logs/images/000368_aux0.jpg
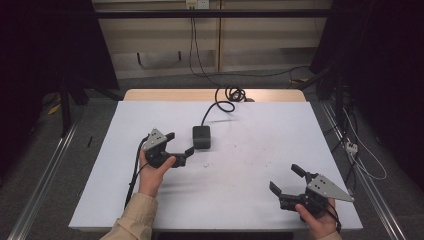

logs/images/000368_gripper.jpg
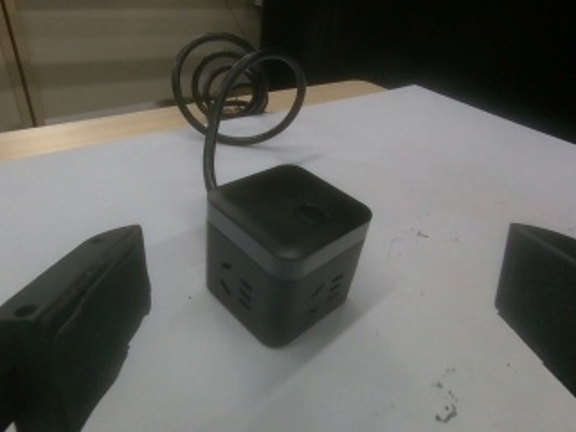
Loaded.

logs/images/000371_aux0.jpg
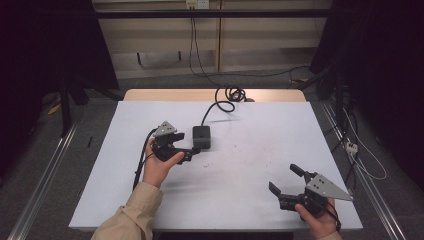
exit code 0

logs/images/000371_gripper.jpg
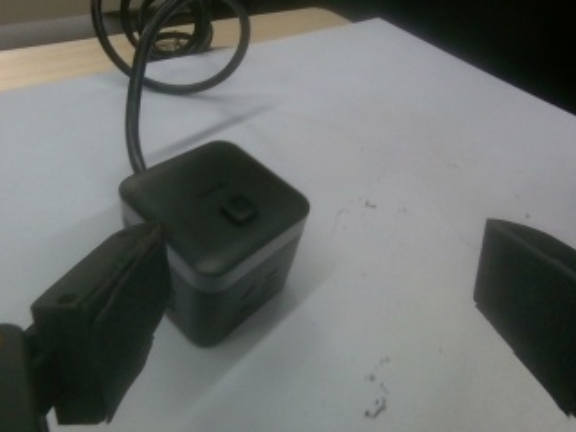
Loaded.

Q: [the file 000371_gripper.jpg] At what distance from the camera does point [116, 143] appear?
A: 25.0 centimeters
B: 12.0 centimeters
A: A
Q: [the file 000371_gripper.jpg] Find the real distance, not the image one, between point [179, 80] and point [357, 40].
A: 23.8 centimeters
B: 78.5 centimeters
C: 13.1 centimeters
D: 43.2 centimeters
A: A
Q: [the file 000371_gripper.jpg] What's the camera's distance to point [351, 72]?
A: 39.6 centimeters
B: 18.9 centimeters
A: A
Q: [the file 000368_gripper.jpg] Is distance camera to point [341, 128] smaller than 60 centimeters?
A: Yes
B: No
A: A
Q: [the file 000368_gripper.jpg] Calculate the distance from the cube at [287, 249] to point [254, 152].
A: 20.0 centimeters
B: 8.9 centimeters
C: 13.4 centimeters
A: A
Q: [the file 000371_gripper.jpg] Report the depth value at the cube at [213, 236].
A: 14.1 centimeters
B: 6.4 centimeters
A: A
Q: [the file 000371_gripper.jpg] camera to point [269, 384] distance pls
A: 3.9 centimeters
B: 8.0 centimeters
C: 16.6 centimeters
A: C
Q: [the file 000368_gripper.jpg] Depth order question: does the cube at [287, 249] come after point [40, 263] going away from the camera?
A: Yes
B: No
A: B
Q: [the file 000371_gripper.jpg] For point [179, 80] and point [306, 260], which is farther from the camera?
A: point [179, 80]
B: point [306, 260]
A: A
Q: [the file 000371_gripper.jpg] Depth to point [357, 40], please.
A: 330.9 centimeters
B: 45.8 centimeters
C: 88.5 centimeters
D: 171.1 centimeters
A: B
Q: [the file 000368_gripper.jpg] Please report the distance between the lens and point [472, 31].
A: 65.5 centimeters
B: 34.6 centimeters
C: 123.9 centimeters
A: A
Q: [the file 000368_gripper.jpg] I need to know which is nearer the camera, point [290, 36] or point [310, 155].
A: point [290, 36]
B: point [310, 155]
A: B
